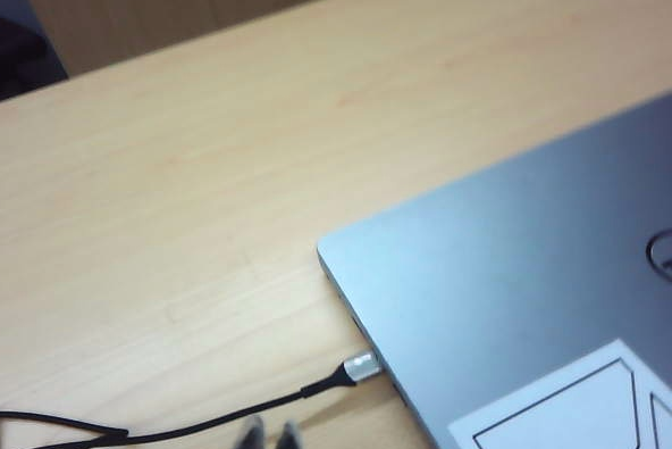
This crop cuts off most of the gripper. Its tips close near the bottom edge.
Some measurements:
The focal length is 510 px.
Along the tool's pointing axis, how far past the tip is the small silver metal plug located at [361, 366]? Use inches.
approximately 5.0 inches

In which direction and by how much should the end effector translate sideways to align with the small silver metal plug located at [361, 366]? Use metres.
0.029 metres to the right

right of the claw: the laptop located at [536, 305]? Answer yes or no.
yes

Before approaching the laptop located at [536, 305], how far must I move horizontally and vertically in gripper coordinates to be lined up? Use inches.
4.5 inches to the right, 2.9 inches down

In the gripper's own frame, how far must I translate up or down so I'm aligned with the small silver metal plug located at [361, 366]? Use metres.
0.099 metres down

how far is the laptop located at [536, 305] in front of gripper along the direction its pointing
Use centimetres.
approximately 14.4 centimetres

